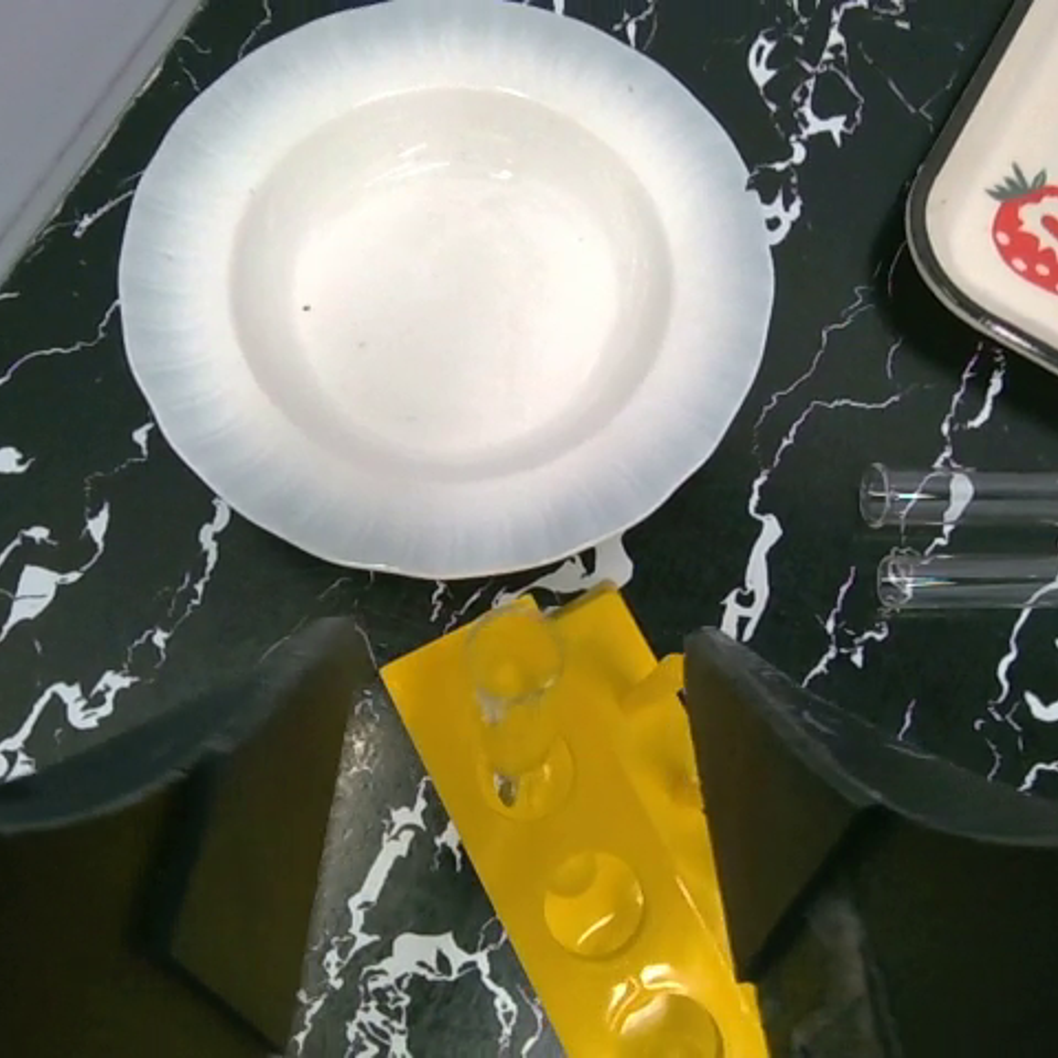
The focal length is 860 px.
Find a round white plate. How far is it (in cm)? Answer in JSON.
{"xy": [188, 331], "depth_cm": 26.8}
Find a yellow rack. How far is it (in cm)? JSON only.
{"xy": [596, 847], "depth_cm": 18.5}
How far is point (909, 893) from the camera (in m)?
0.068
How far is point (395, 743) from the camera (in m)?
0.274
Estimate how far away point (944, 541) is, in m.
0.299
